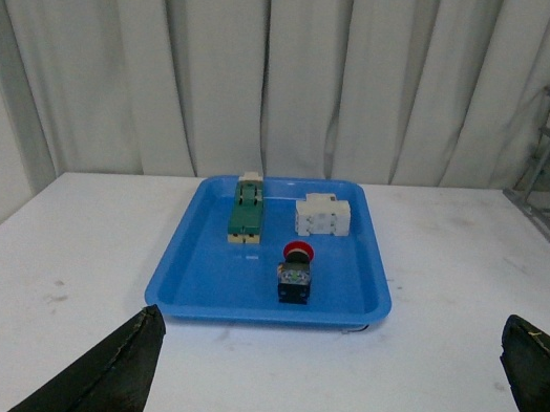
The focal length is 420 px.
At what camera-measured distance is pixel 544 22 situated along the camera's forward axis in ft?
1.872

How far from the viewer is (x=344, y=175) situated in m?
0.726

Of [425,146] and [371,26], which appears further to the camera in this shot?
[425,146]

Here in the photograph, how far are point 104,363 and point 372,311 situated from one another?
382 millimetres

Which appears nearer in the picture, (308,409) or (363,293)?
(308,409)

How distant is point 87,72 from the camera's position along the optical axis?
2.187ft

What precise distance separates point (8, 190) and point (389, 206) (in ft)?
1.968

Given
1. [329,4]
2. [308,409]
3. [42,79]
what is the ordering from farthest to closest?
[42,79]
[329,4]
[308,409]

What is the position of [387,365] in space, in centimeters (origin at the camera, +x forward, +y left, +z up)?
(40.5, -11.2, -15.8)

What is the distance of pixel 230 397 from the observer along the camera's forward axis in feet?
1.223

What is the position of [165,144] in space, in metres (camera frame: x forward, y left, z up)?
(0.722, 0.186, 0.105)

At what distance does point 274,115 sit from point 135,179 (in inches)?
10.64

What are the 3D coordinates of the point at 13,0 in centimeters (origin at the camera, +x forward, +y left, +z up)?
(61.9, 37.4, 29.4)

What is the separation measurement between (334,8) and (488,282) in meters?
0.421

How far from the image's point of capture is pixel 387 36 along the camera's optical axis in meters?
0.602

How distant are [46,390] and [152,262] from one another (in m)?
0.493

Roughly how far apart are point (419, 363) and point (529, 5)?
0.497m

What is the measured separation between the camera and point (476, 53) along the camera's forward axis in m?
0.616

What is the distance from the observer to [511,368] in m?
0.093

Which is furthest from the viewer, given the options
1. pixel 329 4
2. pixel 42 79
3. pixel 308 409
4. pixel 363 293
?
pixel 42 79

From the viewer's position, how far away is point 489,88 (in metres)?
0.622

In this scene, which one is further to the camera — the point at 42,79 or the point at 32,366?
the point at 42,79

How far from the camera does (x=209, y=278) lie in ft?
1.700
